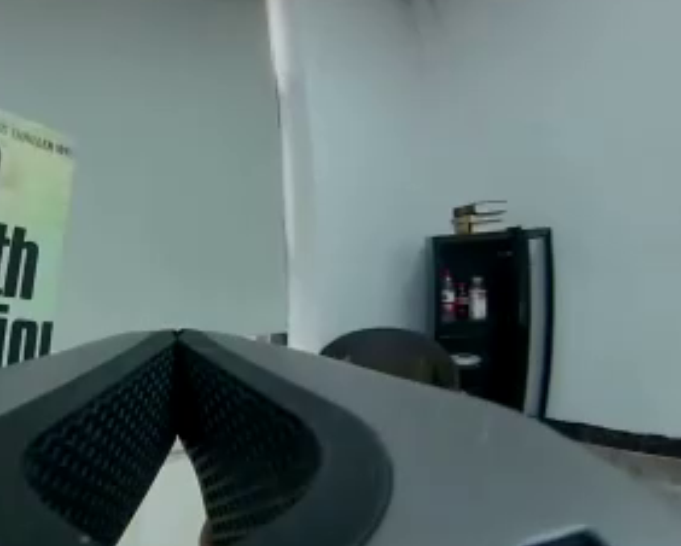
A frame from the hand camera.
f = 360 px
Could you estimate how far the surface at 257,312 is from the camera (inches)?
Approximately 71 inches.
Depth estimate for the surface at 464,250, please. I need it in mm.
It's 1901 millimeters away.
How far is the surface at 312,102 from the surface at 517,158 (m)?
My estimate is 1.23 meters.
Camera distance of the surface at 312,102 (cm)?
It's about 171 centimeters away.
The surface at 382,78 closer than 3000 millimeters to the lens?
yes
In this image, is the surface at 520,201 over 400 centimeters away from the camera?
no
